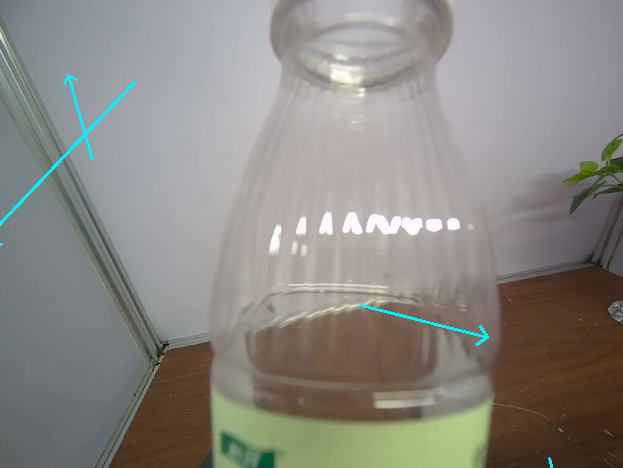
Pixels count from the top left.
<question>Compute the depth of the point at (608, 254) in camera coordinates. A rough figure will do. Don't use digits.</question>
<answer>twenty-four inches</answer>
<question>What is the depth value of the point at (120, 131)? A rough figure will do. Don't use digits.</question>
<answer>nineteen inches</answer>
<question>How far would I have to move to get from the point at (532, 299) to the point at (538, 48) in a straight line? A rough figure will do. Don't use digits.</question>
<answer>nineteen inches</answer>
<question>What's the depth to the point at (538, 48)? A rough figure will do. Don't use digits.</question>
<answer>nineteen inches</answer>
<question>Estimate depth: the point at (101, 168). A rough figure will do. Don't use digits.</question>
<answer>twenty inches</answer>
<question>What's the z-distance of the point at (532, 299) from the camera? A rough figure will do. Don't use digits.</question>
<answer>twenty-two inches</answer>
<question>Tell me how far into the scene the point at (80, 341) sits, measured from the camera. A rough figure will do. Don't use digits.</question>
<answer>seventeen inches</answer>
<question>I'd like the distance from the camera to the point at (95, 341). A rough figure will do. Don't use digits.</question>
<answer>eighteen inches</answer>
